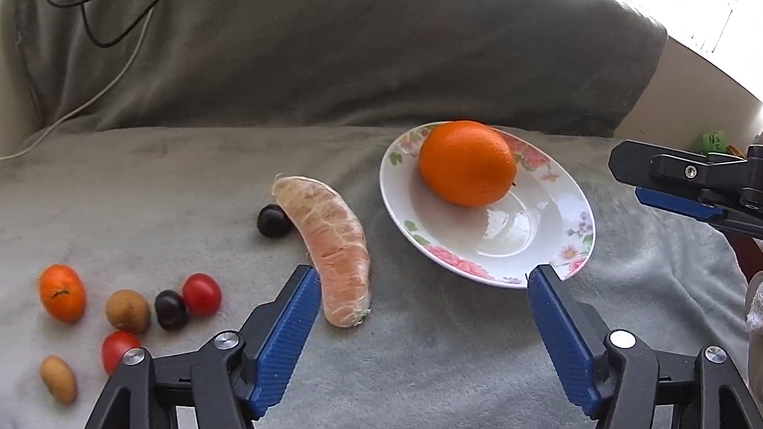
To slide the peeled citrus segment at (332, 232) away from the large orange at (467, 163), which way should I push it, right or left, from the camera's view?
Left
Dragging the mouse pointer from the peeled citrus segment to the large orange at (467, 163) in this image, which way would it move, left or right?
Right
Which is safer from a crop that removes the top part of the photo, the peeled citrus segment or the large orange at (467, 163)?
The peeled citrus segment
Counting pixel columns from the left edge, does the white flowered plate at (543, 222) come after the middle column?
Yes
